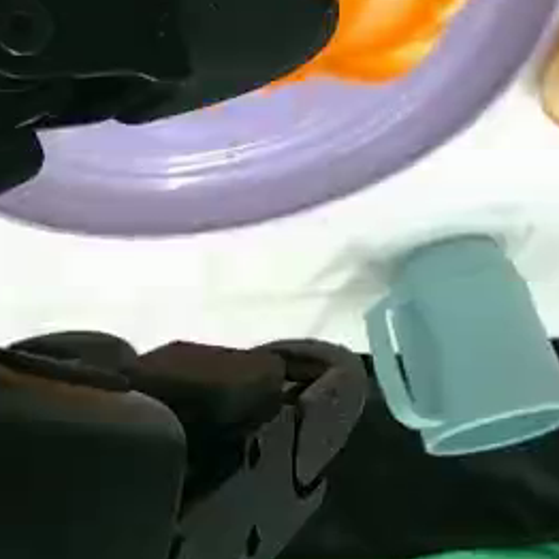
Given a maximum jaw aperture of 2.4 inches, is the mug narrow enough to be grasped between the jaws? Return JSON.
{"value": false}
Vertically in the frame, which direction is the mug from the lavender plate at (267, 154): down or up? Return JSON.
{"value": "down"}
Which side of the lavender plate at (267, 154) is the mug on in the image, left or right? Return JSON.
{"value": "right"}
